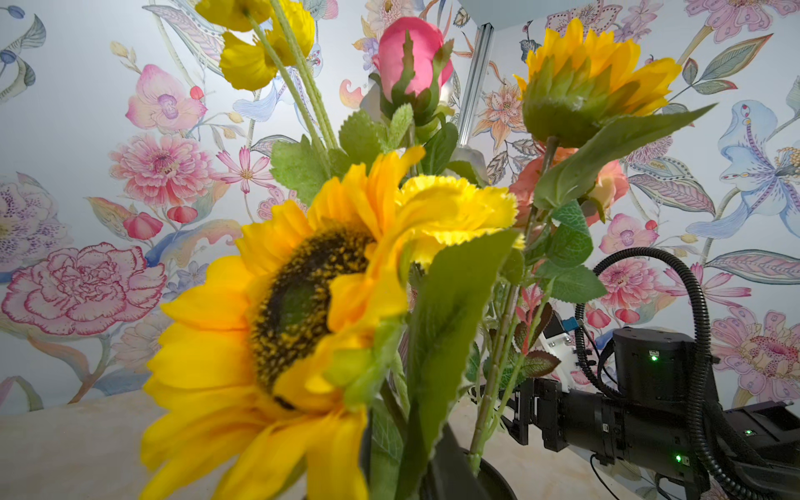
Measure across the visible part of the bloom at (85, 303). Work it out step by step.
Real span ≈ 12.2 cm
Endpoints: (77, 249), (90, 334)
Span in the image = √((90 - 77)² + (334 - 249)²) = 86 px
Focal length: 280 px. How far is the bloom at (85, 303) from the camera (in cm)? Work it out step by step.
Distance from the camera = focal length × real span / span in the image = 280 × 12.2 / 86 = 39.7 cm
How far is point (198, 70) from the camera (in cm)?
43.9
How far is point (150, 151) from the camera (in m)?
0.420
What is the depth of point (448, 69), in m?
0.202
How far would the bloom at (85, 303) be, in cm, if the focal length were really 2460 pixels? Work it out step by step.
Distance from the camera = focal length × real span / span in the image = 2460 × 12.2 / 86 = 349.0 cm
